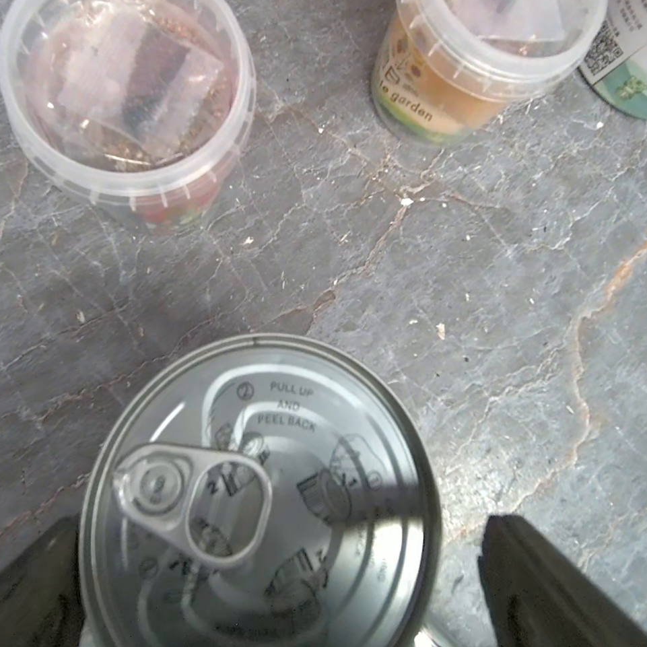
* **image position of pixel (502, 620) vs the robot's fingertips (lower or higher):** lower
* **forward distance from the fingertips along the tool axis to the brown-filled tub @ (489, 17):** 0.108 m
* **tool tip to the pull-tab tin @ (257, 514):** 0.011 m
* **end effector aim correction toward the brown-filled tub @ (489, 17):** right 0.068 m, then up 0.096 m
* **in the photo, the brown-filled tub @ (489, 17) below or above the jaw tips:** above
